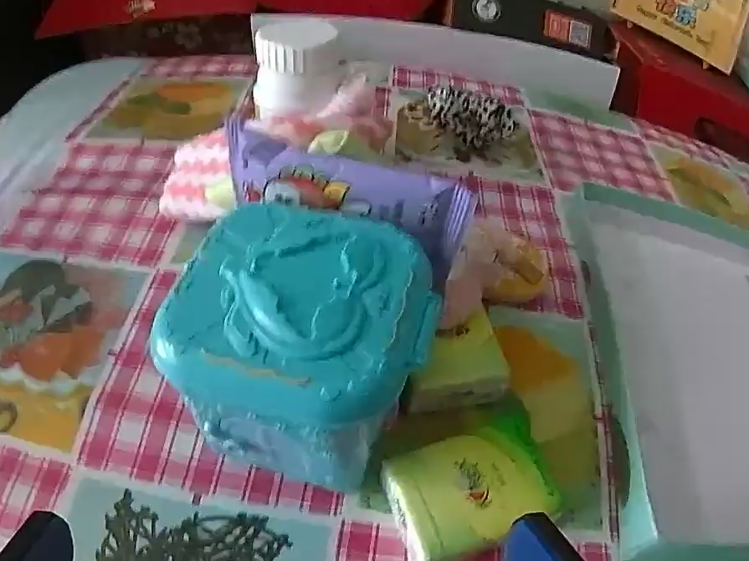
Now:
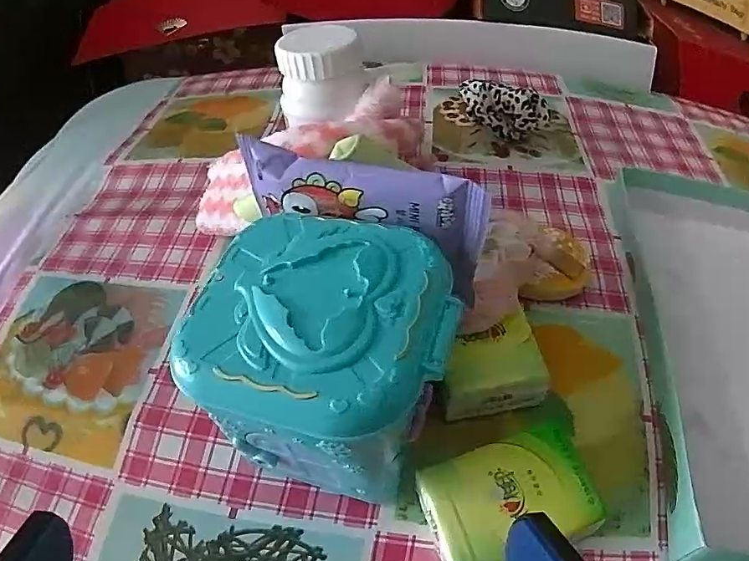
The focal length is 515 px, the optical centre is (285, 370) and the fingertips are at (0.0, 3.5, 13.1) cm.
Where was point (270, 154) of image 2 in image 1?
[257, 142]
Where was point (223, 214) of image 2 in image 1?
[189, 198]
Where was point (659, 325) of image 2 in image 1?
[615, 333]
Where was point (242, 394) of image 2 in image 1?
[230, 378]
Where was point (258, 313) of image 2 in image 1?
[246, 299]
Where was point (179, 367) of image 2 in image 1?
[162, 349]
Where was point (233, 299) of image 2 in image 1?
[218, 283]
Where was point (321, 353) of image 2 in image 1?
[313, 340]
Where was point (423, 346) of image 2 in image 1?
[408, 339]
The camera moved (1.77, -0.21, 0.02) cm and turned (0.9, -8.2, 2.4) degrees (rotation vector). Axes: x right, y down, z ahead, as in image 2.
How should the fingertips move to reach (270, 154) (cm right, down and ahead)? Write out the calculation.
Same point in image 1: (257, 142)
Lens distortion: noticeable, but triangulation still works here
With the camera's turn undone = (257, 142) rotated by (-0.9, 8.2, -2.4) degrees = (321, 151)
Disparity in x = 321 - 270 = 51 px
Pixels from centre = 321 - 285 = 36 px
Depth = (focal length * move right - pixels from centre * move ahead) / disparity = (515 * 1.77 - 36 * 0.02) / 51 = (911.55 - 0.72) / 51 = 910.83 / 51 = 17.9 cm
Right of the camera: about -0.6 cm
Down from the camera: about -8.0 cm
Offset = (right, down, depth) - fingertips = (-0.6, -8.0, 17.9) - (0.0, 3.5, 13.1) = (-0.6, -11.5, 4.8) cm
Between the fingers? no
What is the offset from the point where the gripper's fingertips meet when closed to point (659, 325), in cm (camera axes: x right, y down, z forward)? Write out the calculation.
Same point in image 1: (615, 333)
Lens distortion: too large to triangulate
Depth: about 18.1 cm
Right of the camera: about 16.4 cm
Down from the camera: about -1.9 cm
Offset = (right, down, depth) - fingertips = (16.4, -1.9, 18.1) - (0.0, 3.5, 13.1) = (16.4, -5.4, 5.0) cm
Between the fingers? no
